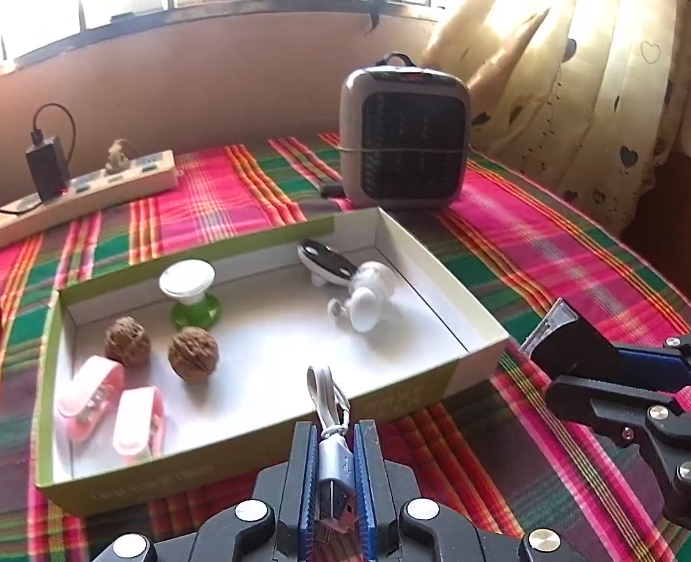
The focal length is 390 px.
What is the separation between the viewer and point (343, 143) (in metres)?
0.33

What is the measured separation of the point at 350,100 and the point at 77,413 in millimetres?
296

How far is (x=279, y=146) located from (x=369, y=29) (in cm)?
25.4

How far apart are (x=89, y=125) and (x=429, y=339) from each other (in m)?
0.57

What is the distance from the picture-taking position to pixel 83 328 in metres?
0.23

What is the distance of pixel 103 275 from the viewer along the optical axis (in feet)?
0.72

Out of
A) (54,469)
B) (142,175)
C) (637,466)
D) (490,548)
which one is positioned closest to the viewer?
(490,548)

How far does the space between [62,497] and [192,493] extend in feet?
0.20

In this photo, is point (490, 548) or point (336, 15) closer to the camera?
point (490, 548)

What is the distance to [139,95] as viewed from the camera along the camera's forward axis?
0.48m

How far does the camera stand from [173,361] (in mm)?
192

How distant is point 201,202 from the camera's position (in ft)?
1.23

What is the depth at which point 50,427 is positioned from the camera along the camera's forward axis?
14.3 centimetres

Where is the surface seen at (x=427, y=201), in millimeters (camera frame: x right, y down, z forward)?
(76, -75, 359)

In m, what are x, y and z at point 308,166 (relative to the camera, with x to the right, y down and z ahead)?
(-0.044, -0.138, 0.459)

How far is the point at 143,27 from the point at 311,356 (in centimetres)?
53.9

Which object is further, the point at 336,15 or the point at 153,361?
the point at 336,15

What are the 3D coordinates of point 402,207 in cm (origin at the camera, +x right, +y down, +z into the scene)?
(5.2, -6.9, 35.8)

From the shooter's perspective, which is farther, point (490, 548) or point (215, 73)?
point (215, 73)

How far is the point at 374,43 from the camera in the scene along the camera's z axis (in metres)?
0.56

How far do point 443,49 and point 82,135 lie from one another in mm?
562

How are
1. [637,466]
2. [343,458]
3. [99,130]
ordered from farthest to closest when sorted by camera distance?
[99,130]
[637,466]
[343,458]

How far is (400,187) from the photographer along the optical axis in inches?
13.57
